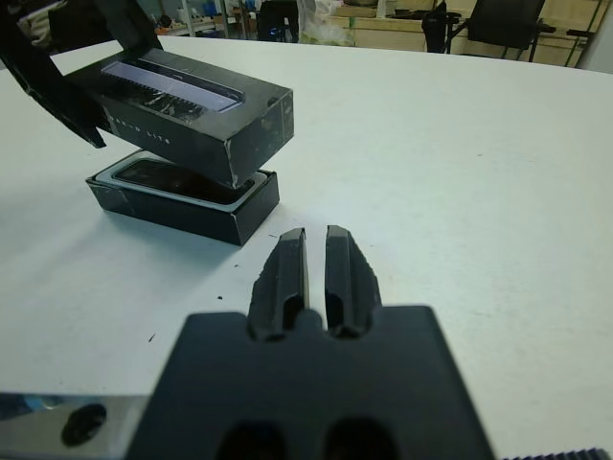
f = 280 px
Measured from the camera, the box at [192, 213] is 0.155 meters away.
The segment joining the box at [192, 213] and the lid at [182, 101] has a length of 0.055 meters.
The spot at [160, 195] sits 0.158 meters from the camera.
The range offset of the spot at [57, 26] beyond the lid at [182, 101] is 1.309 meters.
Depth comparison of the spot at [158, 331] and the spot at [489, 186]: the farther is the spot at [489, 186].
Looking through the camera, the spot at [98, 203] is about 0.191 meters away.
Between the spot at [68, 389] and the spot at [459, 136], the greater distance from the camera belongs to the spot at [459, 136].
